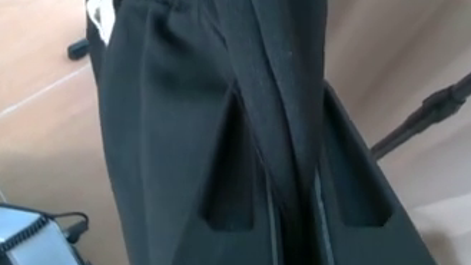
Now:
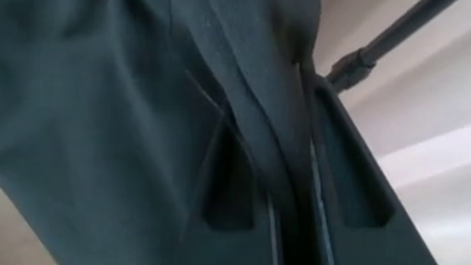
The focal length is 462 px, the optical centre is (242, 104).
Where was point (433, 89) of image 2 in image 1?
out of view
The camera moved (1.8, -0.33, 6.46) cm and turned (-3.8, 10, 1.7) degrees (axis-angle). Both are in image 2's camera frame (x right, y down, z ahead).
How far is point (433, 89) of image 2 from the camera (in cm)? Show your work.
In image 1: out of view, so can't triangulate
Depth by eye ≈ 80.9 cm
